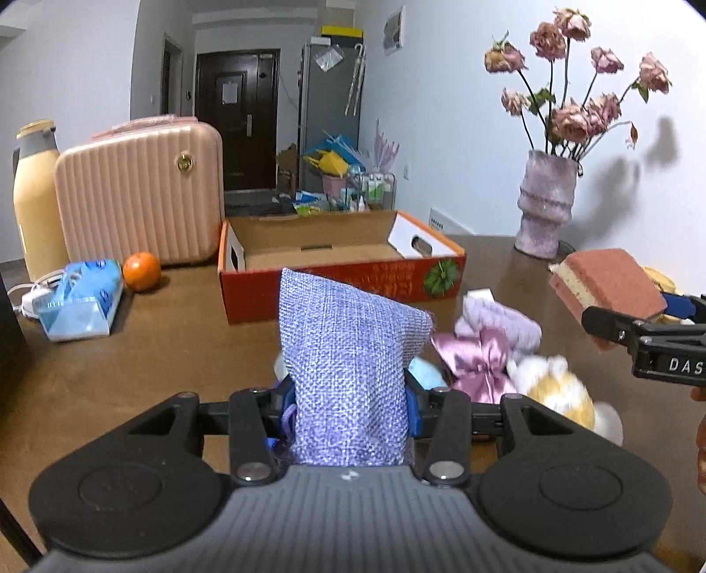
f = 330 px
Between point (284, 147) and point (411, 277), which is at greater depth? point (284, 147)
Which one is more in the foreground, point (316, 32) or point (353, 63)? point (353, 63)
In three-dimensional space, how far apart are point (353, 63) and point (284, 147)? 2.06 metres
Point (440, 19) and point (340, 167): distance? 1.41 metres
Is point (440, 19) out past 0.9 metres from the camera? (yes/no) yes
how far apart point (411, 277) and point (316, 32) 4.45 metres
Say the depth of point (485, 51). 0.98 metres
i need the depth for point (340, 167) 2.43 metres
